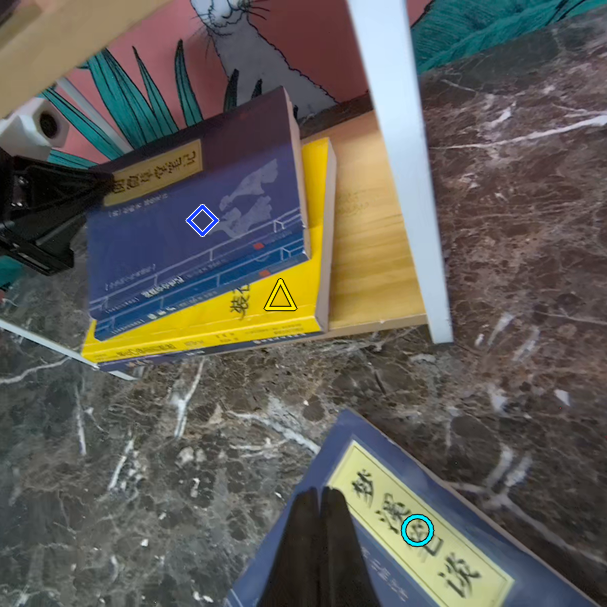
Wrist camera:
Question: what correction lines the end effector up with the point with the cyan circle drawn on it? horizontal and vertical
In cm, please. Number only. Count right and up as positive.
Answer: (5.3, -8.0)

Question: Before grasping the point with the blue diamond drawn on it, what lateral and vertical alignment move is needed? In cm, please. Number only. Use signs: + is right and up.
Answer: (-7.7, 3.4)

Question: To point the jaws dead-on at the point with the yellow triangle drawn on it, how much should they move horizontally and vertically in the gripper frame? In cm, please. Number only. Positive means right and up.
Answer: (-1.8, 0.4)

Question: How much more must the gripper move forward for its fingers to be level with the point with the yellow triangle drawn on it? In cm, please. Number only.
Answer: 13.0

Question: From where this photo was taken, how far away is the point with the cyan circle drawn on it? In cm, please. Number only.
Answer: 17.1

